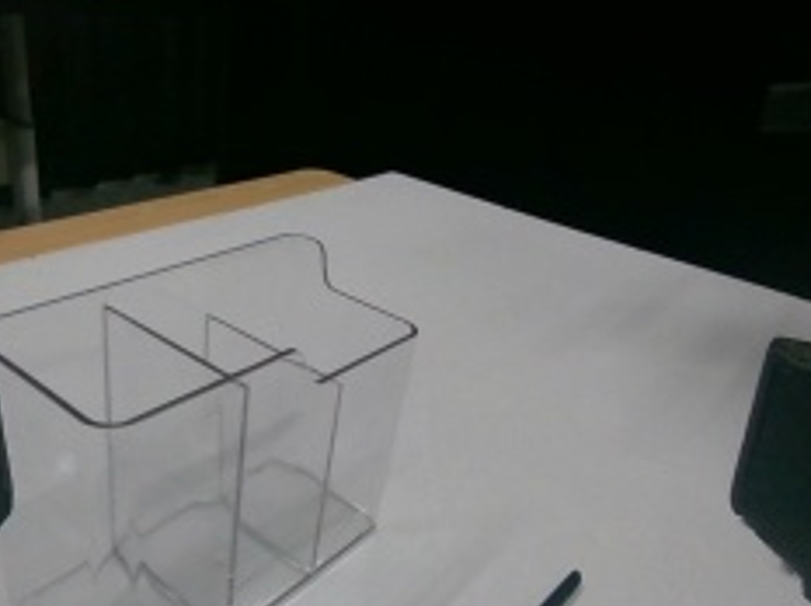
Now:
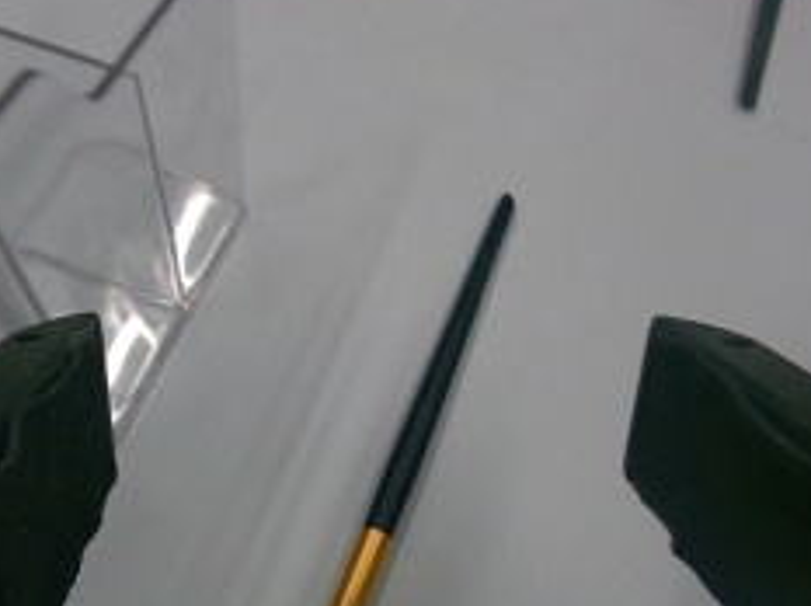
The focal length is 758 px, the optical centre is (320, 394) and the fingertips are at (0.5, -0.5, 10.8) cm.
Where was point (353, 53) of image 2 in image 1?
[481, 460]
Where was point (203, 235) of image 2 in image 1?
[340, 533]
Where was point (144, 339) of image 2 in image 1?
[275, 584]
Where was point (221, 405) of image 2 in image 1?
out of view
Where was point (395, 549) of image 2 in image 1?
out of view
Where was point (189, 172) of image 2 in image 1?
[345, 493]
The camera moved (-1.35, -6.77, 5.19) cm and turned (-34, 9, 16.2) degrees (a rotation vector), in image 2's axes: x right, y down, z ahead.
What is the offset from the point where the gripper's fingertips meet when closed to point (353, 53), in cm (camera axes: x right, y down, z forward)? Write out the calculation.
Same point in image 1: (481, 460)
Lens distortion: small
Corrected for the turn = (481, 460) rotated by (34, -9, -16.2) degrees = (315, -56)
Parallax in y = -56 - 53 = -109 px
Pixels from centre = -56 - 394 = -450 px
Depth = (focal length × move down - pixels from centre × move ahead) / parallax = (758 × (-6.77) - (-450) × 5.19) / (-109) = (-5131.66 - (-2335.5)) / (-109) = -2796.16 / (-109) = 25.7 cm
Right of the camera = (x - centre x) × depth / focal length = (353 - 320) × 25.7 / 758 = 1.1 cm
Down from the camera = (y - centre y) × depth / focal length = (53 - 394) × 25.7 / 758 = -11.6 cm
Offset = (right, down, depth) - fingertips = (1.1, -11.6, 25.7) - (0.5, -0.5, 10.8) = (0.6, -11.1, 14.9) cm
Between the fingers? no
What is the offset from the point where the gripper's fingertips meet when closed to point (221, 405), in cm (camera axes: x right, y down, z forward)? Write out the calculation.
Same point in image 1: out of view, so can't triangulate
Depth by eye ≈ 19.4 cm
Right of the camera = (x - centre x) × depth / focal length = (221 - 320) × 19.4 / 758 = -2.5 cm
Down from the camera = (y - centre y) × depth / focal length = (405 - 394) × 19.4 / 758 = 0.3 cm
Offset = (right, down, depth) - fingertips = (-2.5, 0.3, 19.4) - (0.5, -0.5, 10.8) = (-3.0, 0.8, 8.6) cm
Between the fingers? no
